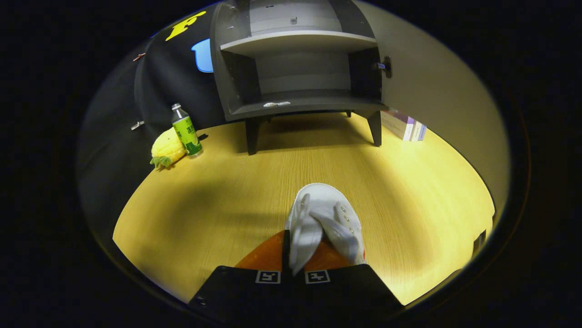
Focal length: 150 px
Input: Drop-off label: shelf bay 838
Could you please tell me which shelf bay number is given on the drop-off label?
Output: Shelf bay 838.
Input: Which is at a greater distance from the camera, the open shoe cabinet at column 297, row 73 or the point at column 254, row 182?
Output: open shoe cabinet
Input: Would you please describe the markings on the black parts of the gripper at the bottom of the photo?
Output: Each black part has a square black-and-white marker on it.
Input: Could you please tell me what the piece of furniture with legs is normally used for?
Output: It is normally used for storing or displaying things on its shelves.
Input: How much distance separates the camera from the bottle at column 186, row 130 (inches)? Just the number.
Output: 13.6
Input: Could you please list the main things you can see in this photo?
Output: I can see a dark open cabinet on legs, a green bottle, a yellow object with green at one end, a white item at the gripper, and a light wood surface.
